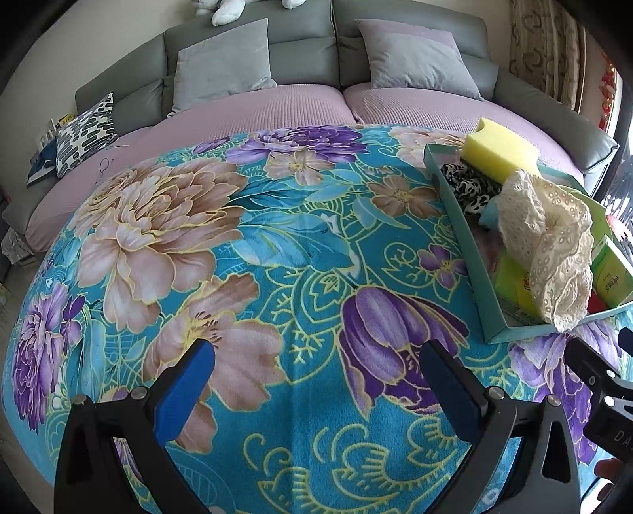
Input: depth of the spot at (193, 108) relative to the floral blanket at (277, 245), how much more
Report lengths in mm. Number only.
Output: 397
Input: Measure the straight-line distance from the floral blanket at (277, 245) to the spot at (251, 407). Report lengths in mm. Number only.
Output: 127
Input: Let me know the depth of the spot at (302, 244). Report lengths in mm. Number only.
Output: 198
Input: How far is the spot at (119, 334) from the spot at (302, 244), in mm? Number only.
Output: 186
Input: Given the spot at (517, 286) and the spot at (450, 250), return the one farther from the camera.
Output: spot at (450, 250)
Input: How much distance separates the camera from the spot at (243, 174), in mm? Number only.
Output: 276
Input: what is distance of the spot at (119, 334) to the camera
Report lengths in mm. Number only.
Output: 159
